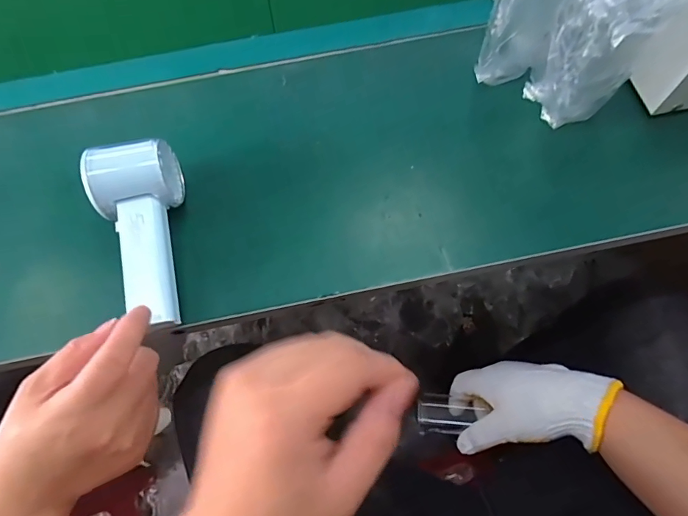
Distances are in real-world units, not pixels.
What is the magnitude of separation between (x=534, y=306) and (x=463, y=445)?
2.482ft

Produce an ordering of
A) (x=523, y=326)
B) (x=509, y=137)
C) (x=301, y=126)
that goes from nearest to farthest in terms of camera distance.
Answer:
(x=509, y=137) → (x=301, y=126) → (x=523, y=326)

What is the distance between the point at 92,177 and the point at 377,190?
28.1cm

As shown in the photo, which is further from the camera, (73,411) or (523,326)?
(523,326)

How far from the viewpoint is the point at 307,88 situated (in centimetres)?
44.4

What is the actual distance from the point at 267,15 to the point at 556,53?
1.854ft

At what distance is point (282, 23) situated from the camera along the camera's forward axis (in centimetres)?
74.3

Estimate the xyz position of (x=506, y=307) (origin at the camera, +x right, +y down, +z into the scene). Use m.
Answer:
(0.385, 0.118, 1.005)

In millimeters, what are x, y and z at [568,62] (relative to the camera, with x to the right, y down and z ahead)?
(178, -155, 335)

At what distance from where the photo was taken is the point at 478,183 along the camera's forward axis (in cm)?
45.6

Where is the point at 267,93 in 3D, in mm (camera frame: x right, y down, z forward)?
(-80, -173, 447)

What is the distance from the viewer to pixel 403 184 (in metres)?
0.474

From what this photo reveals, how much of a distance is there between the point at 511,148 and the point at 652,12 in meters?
0.153

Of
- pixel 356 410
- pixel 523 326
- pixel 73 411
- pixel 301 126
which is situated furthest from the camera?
pixel 523 326

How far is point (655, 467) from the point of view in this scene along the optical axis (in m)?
0.349

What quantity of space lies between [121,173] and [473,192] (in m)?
0.341

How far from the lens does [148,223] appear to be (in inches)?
12.72

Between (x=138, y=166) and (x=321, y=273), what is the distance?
0.791ft

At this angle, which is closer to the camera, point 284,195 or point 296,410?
point 296,410

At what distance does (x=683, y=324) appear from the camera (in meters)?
0.471

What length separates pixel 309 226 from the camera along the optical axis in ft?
1.629

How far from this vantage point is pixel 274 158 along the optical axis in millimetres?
473

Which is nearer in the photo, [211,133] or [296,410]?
[296,410]
